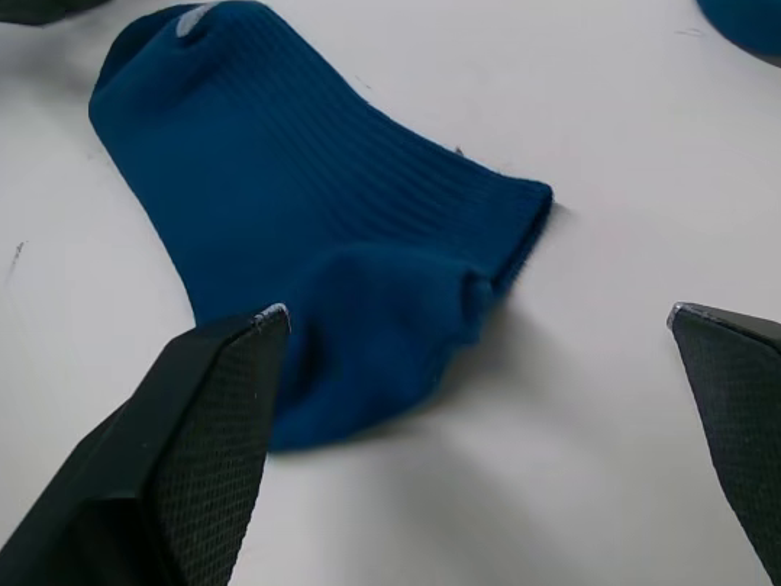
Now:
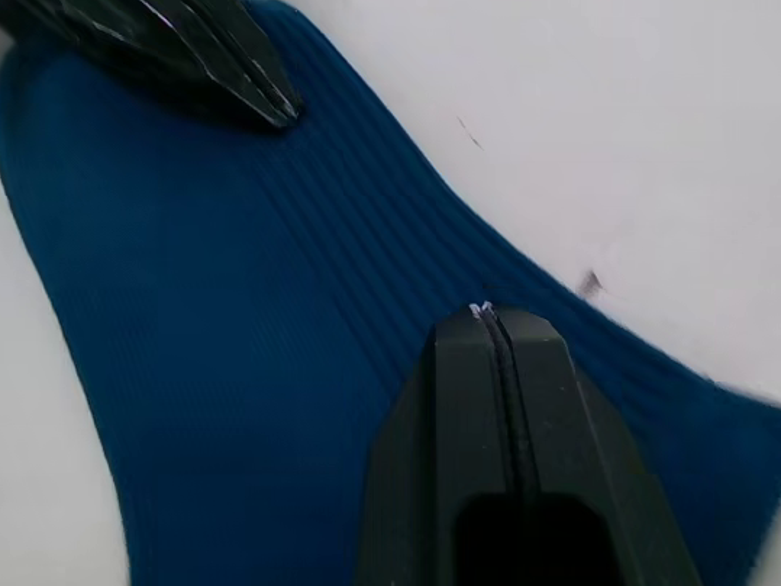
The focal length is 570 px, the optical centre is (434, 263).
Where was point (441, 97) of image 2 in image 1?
[346, 69]
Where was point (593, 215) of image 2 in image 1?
[455, 111]
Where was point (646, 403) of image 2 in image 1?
[485, 207]
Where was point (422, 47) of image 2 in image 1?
[329, 38]
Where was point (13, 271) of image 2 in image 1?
[114, 262]
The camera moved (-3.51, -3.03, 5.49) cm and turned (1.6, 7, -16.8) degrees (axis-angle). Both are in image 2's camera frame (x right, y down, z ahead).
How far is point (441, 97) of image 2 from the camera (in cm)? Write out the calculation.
In image 1: (346, 69)
Lens distortion: small
Corrected for the turn = (346, 69) rotated by (-1.6, -7, 16.8) degrees = (334, 55)
Disparity in x = 334 - 441 = -107 px
Pixels from centre = 334 - 434 = -100 px
Depth = (focal length × move right - pixels from centre × move ahead) / disparity = (570 × (-3.51) - (-100) × 5.49) / (-107) = (-2000.7 - (-549)) / (-107) = -1451.7 / (-107) = 13.6 cm
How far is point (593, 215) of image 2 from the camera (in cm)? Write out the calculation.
In image 1: (455, 111)
Lens distortion: small
Corrected for the turn = (455, 111) rotated by (-1.6, -7, 16.8) degrees = (427, 130)
Disparity in x = 427 - 593 = -166 px
Pixels from centre = 427 - 434 = -7 px
Depth = (focal length × move right - pixels from centre × move ahead) / disparity = (570 × (-3.51) - (-7) × 5.49) / (-166) = (-2000.7 - (-38.43)) / (-166) = -1962.27 / (-166) = 11.8 cm
